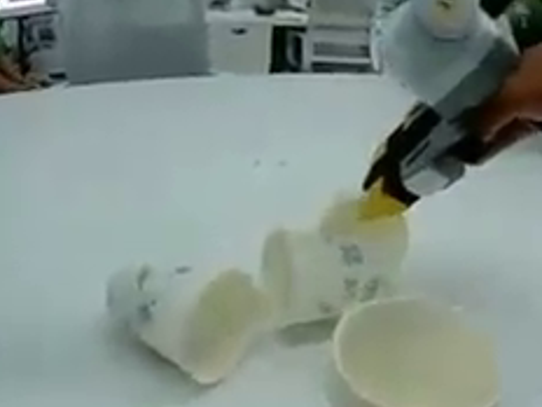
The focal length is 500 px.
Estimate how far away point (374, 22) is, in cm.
310.7
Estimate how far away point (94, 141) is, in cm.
68.7
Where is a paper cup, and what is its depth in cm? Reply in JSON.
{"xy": [199, 319], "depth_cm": 28.4}
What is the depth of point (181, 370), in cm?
30.8
